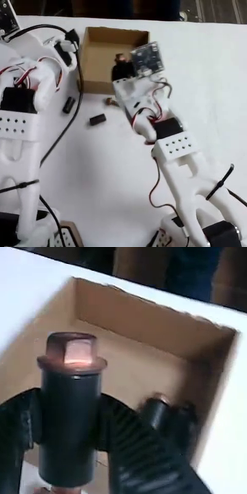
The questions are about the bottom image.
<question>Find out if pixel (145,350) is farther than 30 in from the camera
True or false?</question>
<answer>False.</answer>
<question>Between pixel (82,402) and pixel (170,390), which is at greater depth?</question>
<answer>Pixel (170,390).</answer>
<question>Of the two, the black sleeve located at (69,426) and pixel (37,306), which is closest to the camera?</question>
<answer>The black sleeve located at (69,426).</answer>
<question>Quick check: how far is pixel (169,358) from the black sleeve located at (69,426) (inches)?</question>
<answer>9.5 in.</answer>
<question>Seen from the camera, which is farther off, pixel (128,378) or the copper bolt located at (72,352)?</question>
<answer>Pixel (128,378).</answer>
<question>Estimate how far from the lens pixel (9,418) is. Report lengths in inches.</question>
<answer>4.5 in.</answer>
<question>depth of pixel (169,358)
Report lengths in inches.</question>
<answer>14.0 in.</answer>
